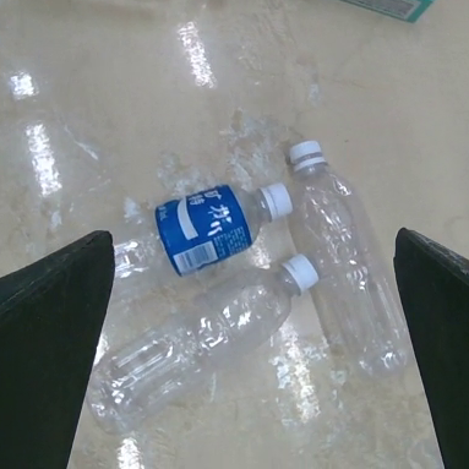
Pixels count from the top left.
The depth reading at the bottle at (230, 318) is 15.6 inches.
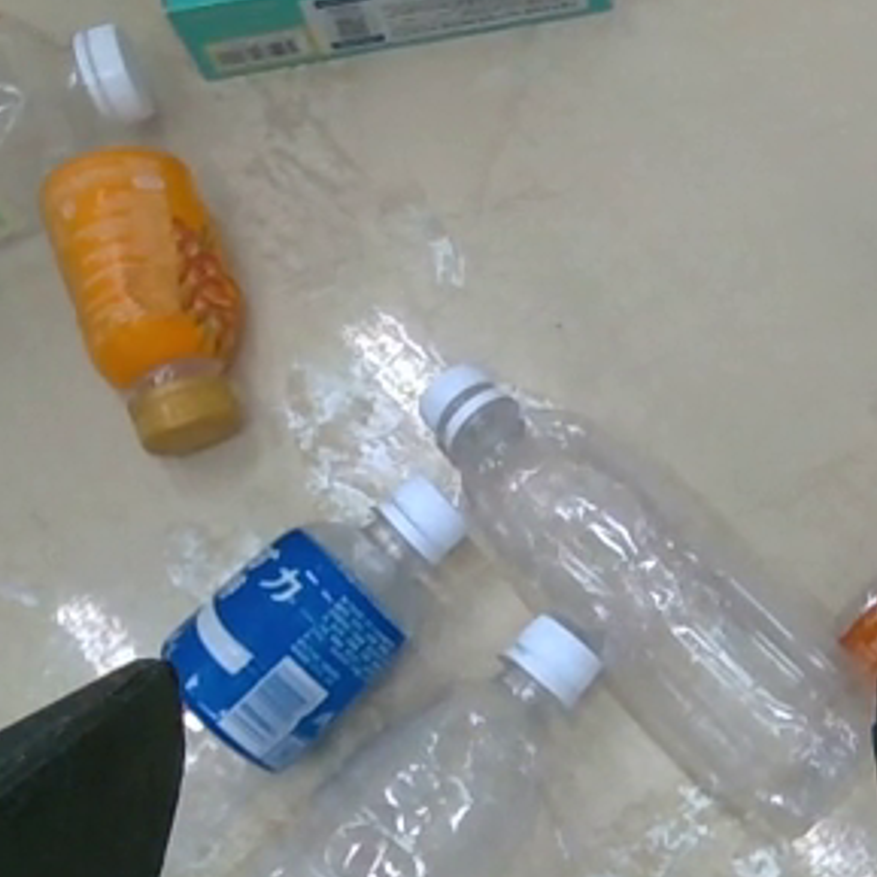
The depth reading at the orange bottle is 18.2 inches.
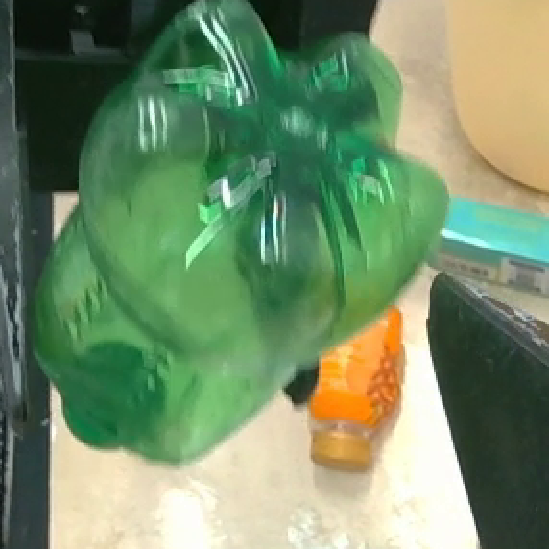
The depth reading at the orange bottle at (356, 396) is 19.9 inches.
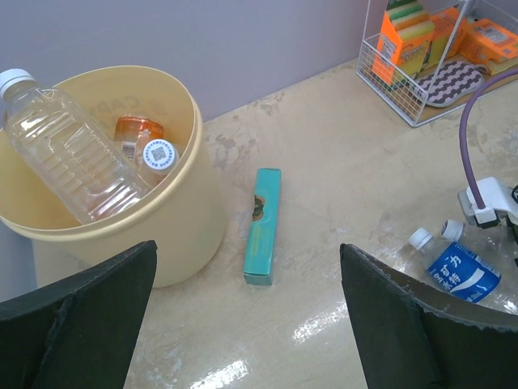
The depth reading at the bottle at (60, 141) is 13.1 inches.
